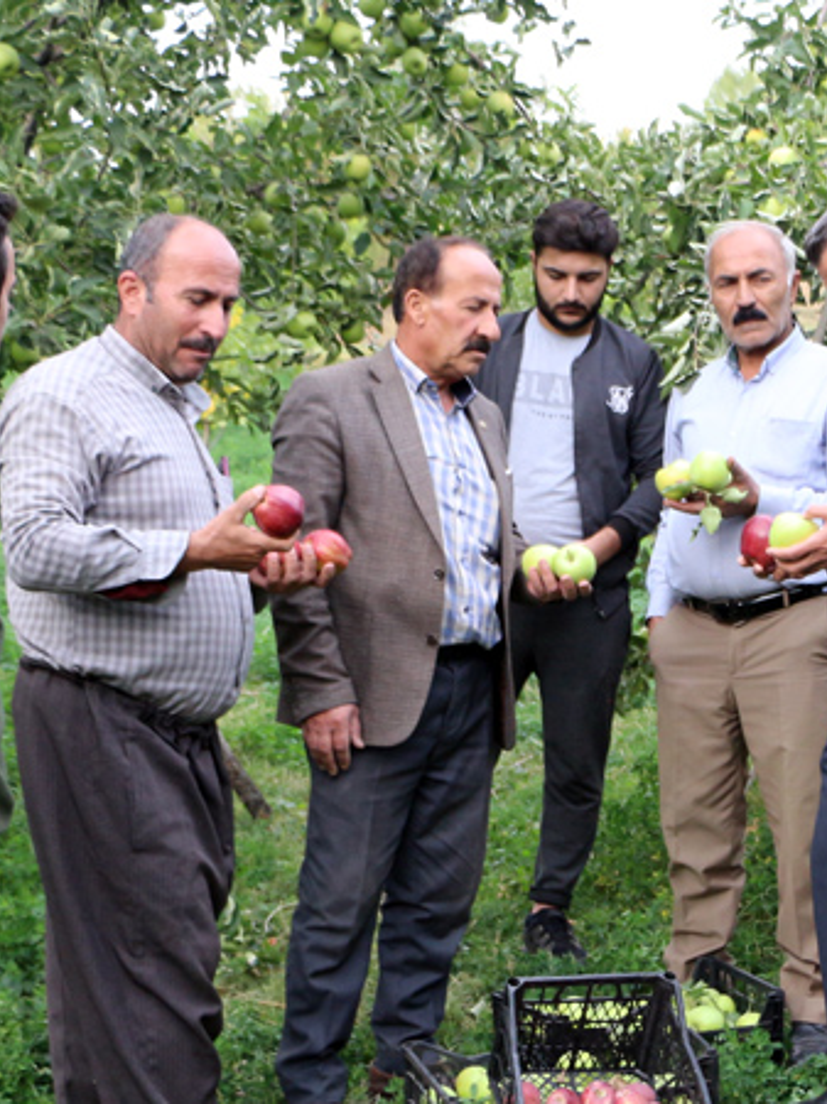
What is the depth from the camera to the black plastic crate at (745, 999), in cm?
425.0
